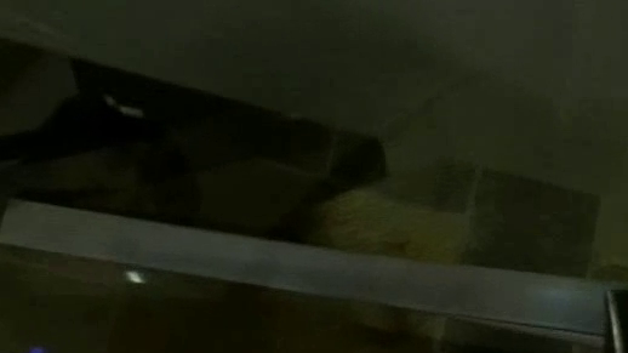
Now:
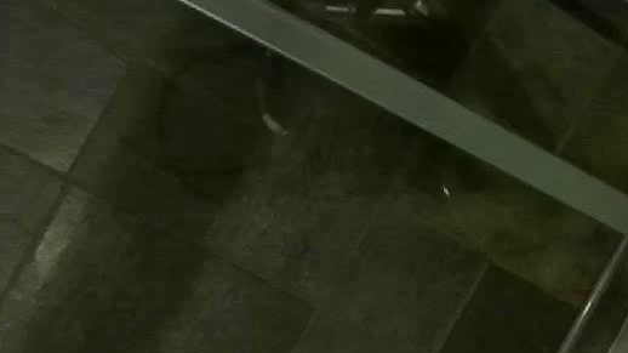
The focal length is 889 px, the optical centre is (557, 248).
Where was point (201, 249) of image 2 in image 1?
out of view
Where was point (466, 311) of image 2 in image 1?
out of view
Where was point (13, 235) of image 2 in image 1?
out of view
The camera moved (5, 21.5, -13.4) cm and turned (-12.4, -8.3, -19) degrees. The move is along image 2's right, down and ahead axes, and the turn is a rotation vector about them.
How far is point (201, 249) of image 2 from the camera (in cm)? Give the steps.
Match in image 1: out of view, so can't triangulate
Depth ~ 108.2 cm
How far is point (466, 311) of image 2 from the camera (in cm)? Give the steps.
Match in image 1: out of view, so can't triangulate
Depth ~ 118.2 cm
